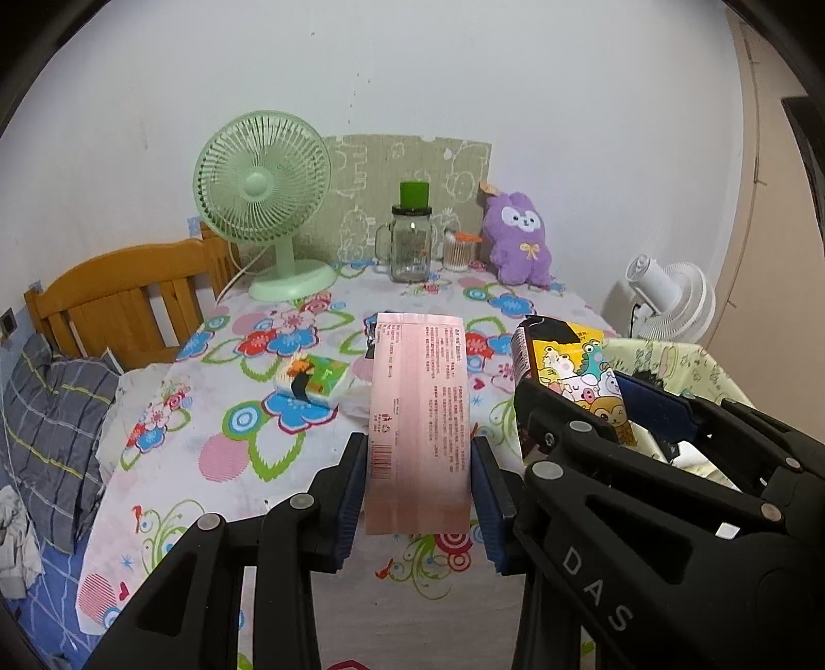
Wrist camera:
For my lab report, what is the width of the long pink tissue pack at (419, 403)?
37 millimetres wide.
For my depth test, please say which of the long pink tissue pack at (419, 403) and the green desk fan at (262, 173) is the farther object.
The green desk fan is the more distant one.
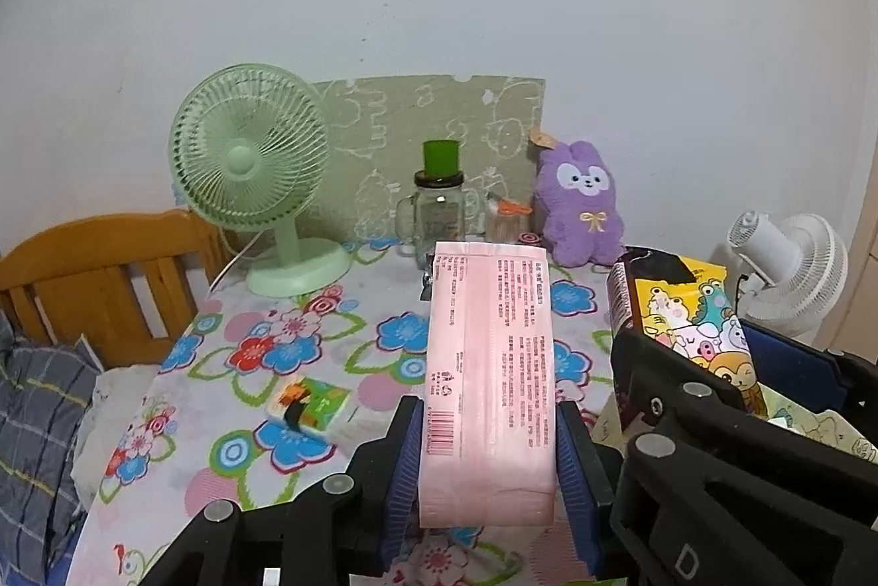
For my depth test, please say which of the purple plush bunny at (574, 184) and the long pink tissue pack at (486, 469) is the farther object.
The purple plush bunny is the more distant one.
